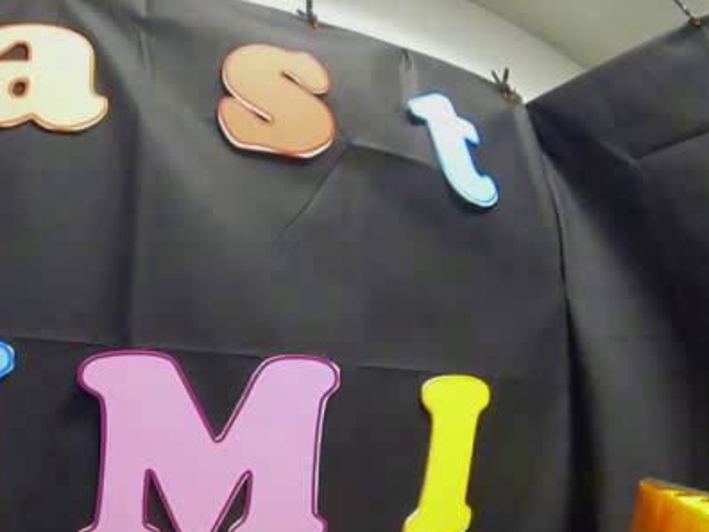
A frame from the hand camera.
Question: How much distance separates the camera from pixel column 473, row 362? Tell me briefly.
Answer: 95.5 centimetres from the camera.

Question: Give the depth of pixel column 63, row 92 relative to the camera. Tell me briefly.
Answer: Roughly 73.1 centimetres.

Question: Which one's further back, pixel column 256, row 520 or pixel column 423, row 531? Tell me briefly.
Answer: pixel column 423, row 531

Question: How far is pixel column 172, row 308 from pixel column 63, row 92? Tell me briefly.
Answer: Close to 40.1 centimetres.

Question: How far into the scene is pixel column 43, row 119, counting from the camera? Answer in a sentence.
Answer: It's 70.2 centimetres away.

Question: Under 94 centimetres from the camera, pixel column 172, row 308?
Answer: yes

